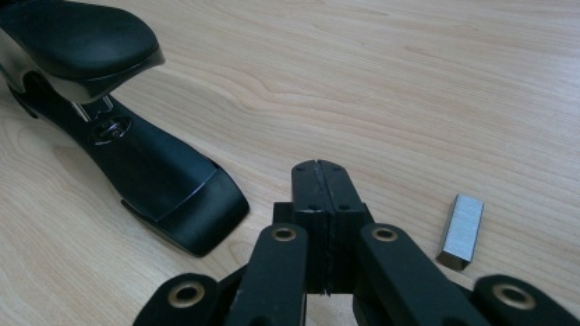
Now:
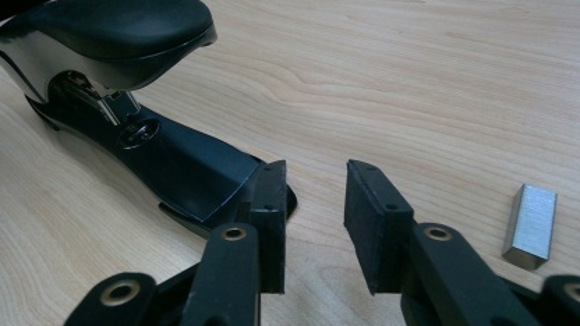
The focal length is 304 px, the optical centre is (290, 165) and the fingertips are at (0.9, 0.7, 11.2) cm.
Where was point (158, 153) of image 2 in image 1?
[126, 152]
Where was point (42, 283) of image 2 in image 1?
[1, 292]
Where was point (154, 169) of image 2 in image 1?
[120, 167]
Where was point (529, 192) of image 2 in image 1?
[461, 201]
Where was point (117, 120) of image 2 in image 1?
[88, 117]
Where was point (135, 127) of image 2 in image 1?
[108, 123]
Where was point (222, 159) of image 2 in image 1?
[185, 163]
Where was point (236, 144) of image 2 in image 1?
[200, 150]
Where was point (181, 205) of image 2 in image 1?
[140, 204]
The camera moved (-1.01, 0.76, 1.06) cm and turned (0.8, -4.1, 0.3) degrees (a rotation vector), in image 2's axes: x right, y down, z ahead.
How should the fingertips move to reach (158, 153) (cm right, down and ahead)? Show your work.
Same point in image 1: (126, 152)
Lens distortion: small
Corrected for the turn = (126, 152) rotated by (-0.8, 4.1, -0.3) degrees = (153, 157)
Disparity in x = 153 - 158 = -5 px, too small to triangulate
Estimated depth: about 17.3 cm
Right of the camera = (x - centre x) * depth / focal length = (158 - 290) * 17.3 / 304 = -7.5 cm
Down from the camera = (y - centre y) * depth / focal length = (153 - 165) * 17.3 / 304 = -0.7 cm
Offset = (right, down, depth) - fingertips = (-7.5, -0.7, 17.3) - (0.9, 0.7, 11.2) = (-8.4, -1.4, 6.1) cm
Would the fingertips close on that exact spot? no
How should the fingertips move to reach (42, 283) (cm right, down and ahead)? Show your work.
Same point in image 1: (1, 292)
Lens distortion: small
Corrected for the turn = (1, 292) rotated by (-0.8, 4.1, -0.3) degrees = (39, 290)
Disparity in y = 290 - 283 = 7 px, too small to triangulate
Estimated depth: about 14.6 cm
Right of the camera: about -12.1 cm
Down from the camera: about 5.7 cm
Offset = (right, down, depth) - fingertips = (-12.1, 5.7, 14.6) - (0.9, 0.7, 11.2) = (-13.0, 5.0, 3.4) cm
Would the fingertips close on that exact spot? no
